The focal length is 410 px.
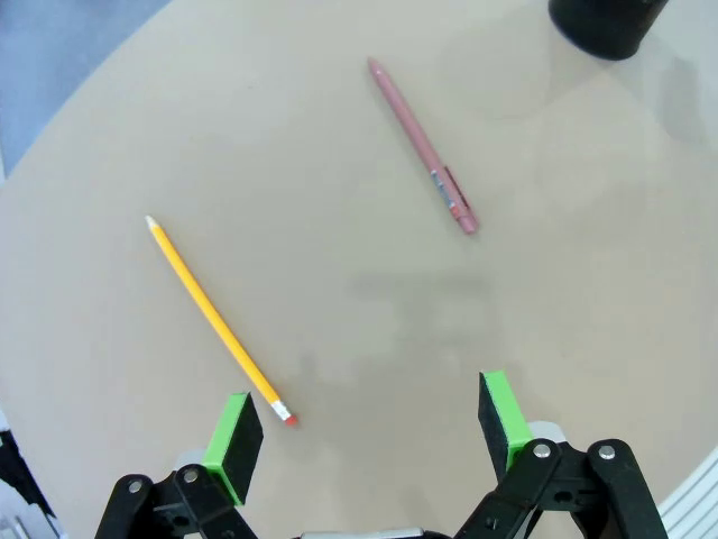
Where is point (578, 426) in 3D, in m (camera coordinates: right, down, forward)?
(0.140, 0.096, 0.225)

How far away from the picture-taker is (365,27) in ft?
0.895

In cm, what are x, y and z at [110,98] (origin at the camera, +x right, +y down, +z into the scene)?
(-23.7, -16.9, 30.7)

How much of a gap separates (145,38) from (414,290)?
34.8 centimetres

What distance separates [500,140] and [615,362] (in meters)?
0.164

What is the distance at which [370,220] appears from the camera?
258 millimetres

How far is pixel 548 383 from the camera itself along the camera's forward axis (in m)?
0.232

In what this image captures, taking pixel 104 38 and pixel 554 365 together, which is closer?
pixel 554 365

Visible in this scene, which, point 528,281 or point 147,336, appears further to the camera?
point 147,336

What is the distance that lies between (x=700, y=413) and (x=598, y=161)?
0.654 feet

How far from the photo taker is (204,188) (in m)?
0.279

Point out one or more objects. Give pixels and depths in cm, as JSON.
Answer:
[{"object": "orange-yellow pencil", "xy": [215, 318], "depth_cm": 26.1}, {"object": "reddish-brown pen", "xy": [424, 149], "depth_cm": 25.3}]

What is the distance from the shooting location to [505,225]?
0.245 metres

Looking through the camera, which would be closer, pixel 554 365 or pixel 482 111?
pixel 554 365

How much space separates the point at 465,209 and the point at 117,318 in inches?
10.64

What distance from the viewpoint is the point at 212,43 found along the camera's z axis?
0.294 meters

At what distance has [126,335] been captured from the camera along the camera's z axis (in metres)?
0.279

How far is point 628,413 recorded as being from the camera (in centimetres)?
22.0
